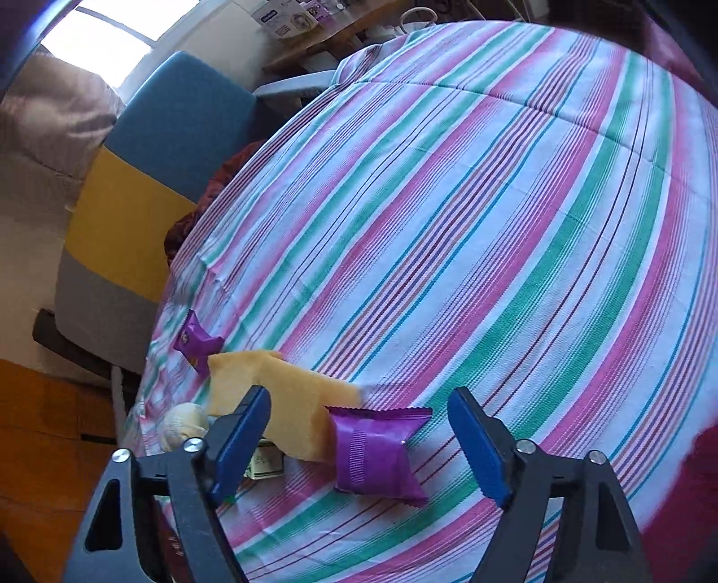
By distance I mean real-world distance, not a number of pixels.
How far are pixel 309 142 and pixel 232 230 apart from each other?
0.150 meters

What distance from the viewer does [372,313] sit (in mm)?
183

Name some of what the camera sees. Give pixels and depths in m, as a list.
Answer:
- purple packet (374, 453): 0.121 m

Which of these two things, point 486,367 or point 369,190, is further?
point 369,190

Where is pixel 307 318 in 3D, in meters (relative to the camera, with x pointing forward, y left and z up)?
(0.215, 0.040, -0.003)

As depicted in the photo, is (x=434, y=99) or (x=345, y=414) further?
(x=434, y=99)

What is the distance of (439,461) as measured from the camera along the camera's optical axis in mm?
131

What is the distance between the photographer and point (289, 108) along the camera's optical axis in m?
0.713

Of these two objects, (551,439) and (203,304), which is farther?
(203,304)

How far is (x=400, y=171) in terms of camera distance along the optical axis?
0.669 feet

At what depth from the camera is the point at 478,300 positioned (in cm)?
14.6

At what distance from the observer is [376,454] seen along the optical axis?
12.0cm

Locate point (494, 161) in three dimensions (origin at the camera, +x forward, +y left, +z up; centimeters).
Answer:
(16.0, -9.9, 11.1)

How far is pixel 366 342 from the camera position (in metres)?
0.179

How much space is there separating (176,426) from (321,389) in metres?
0.192

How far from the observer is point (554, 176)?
132 mm

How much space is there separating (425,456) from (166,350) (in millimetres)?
404

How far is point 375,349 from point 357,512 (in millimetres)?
111
